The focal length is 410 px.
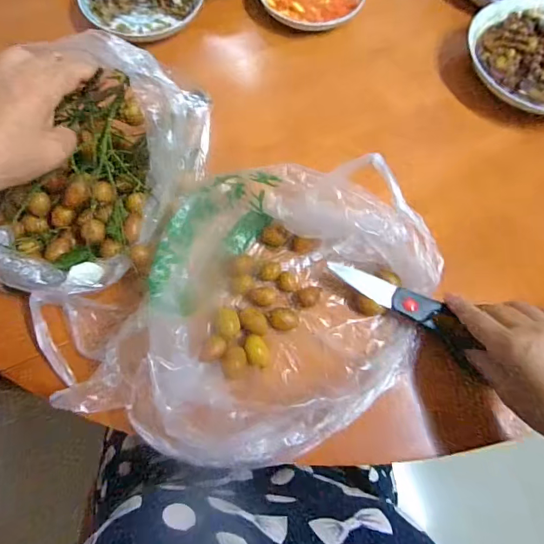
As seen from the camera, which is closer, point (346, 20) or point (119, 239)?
point (119, 239)

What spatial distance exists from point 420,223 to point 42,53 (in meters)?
0.377

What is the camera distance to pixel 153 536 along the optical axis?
0.282 metres

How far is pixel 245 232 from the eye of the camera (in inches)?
17.78

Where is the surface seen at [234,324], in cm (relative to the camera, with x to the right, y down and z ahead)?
(-3.9, 5.1, 41.0)

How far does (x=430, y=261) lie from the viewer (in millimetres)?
432

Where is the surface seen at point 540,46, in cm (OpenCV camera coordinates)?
(35.0, -29.8, 55.6)

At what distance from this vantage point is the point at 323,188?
40.2 centimetres

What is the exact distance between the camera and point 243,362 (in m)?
0.402

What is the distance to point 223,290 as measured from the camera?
426mm

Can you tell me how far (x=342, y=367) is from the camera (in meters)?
0.395

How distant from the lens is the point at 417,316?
0.428 meters

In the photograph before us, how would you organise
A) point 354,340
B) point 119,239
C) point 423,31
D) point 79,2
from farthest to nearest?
point 423,31, point 79,2, point 354,340, point 119,239

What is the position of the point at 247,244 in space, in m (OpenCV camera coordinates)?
(-0.029, -0.031, 0.453)

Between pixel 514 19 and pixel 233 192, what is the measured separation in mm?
493

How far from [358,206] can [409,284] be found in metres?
0.107

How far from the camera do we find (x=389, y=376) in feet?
1.286

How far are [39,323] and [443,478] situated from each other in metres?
0.460

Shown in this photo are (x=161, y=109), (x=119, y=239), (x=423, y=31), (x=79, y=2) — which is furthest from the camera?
(x=423, y=31)

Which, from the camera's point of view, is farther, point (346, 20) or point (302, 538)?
point (346, 20)

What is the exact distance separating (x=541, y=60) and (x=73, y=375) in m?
0.676

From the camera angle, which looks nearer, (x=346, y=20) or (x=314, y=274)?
(x=314, y=274)
